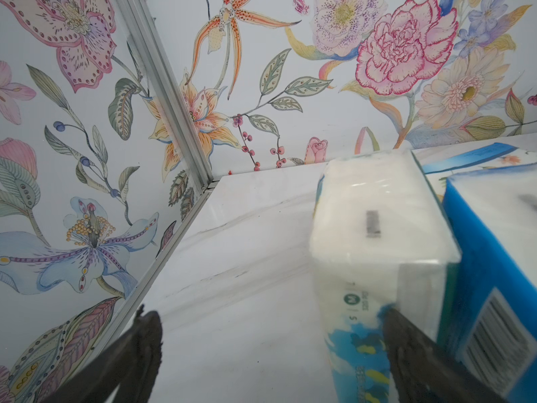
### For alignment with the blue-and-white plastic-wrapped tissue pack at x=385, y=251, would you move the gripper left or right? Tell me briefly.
Going by the photo, right.

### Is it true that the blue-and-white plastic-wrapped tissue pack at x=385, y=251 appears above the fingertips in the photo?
Yes.

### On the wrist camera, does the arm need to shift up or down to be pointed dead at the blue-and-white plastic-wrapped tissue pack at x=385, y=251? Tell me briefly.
Needs to go up.

